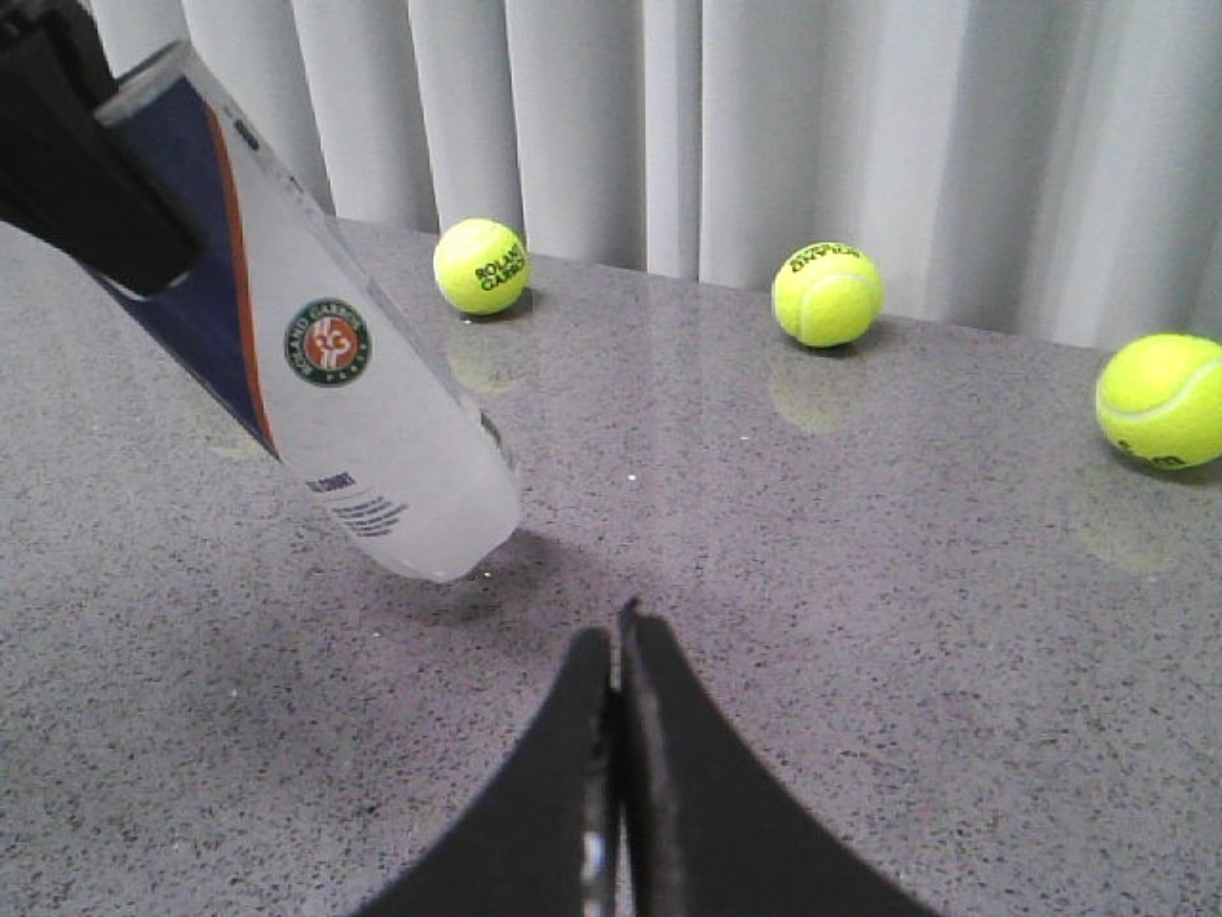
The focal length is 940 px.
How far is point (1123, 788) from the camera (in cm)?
32.7
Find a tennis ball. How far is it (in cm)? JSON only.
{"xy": [1159, 386], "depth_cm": 46.6}
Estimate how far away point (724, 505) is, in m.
0.48
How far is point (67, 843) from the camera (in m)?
0.32
